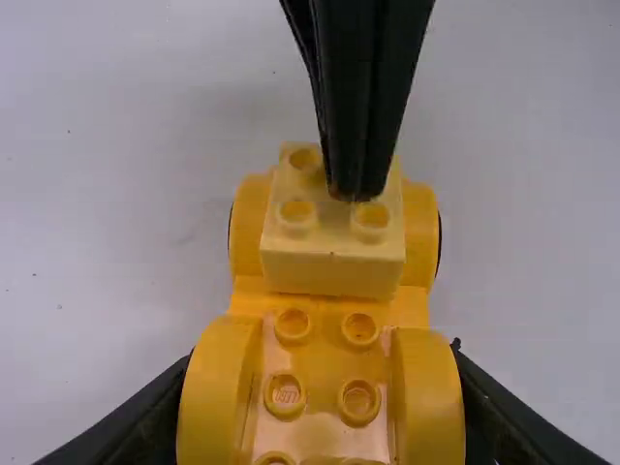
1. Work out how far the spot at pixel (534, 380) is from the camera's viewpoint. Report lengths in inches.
4.2 in.
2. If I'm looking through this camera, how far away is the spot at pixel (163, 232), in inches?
5.4 in.
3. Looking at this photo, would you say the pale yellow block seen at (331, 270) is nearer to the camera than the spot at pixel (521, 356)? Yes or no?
Yes.
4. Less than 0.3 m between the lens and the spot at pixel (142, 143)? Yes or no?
Yes.
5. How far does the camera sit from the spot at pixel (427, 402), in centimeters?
7.2 cm.
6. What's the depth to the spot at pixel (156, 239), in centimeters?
13.5 cm.
